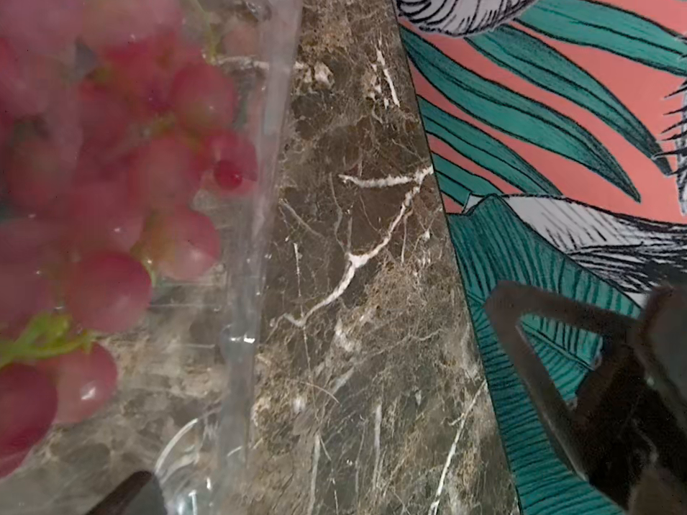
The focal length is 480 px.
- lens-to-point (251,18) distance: 9 in
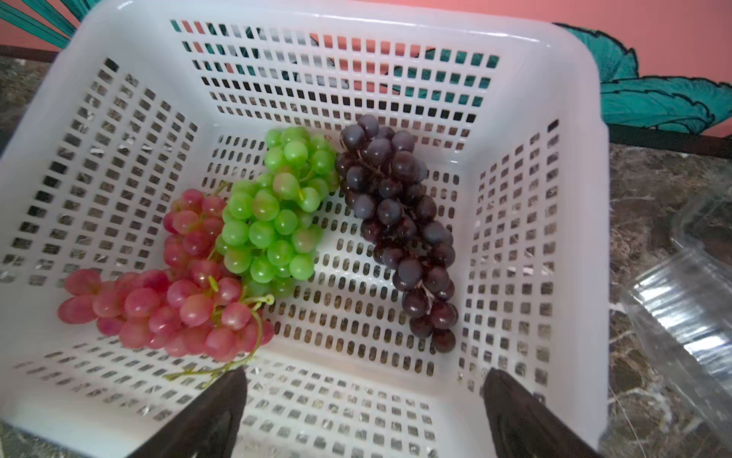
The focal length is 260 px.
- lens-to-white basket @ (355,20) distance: 7 in
